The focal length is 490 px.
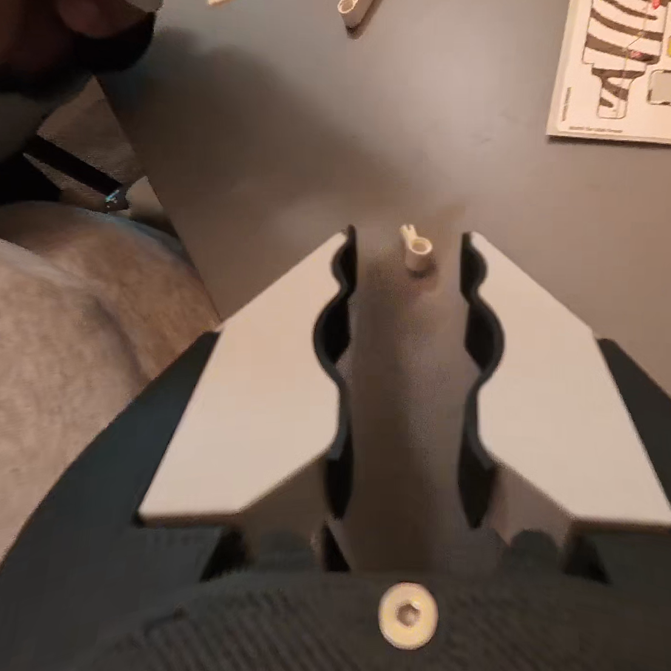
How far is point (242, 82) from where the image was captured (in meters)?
0.20

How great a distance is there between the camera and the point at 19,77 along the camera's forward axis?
205 millimetres

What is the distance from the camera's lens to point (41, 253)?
0.20 meters

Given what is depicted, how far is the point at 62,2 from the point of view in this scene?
17.7cm

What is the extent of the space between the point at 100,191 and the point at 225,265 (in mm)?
489

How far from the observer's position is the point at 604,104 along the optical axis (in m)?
0.14

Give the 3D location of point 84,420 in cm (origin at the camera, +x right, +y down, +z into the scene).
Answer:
(-6.9, 2.2, 15.5)

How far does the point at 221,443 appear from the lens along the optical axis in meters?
0.08

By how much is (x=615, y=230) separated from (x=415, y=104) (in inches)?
3.32

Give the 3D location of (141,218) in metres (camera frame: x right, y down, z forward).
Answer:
(-0.085, -0.055, 0.232)

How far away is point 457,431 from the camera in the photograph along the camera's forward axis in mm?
142

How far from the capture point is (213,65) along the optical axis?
212 mm

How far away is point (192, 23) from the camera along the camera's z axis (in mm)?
223

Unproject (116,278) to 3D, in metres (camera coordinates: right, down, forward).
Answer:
(-0.077, -0.023, 0.190)
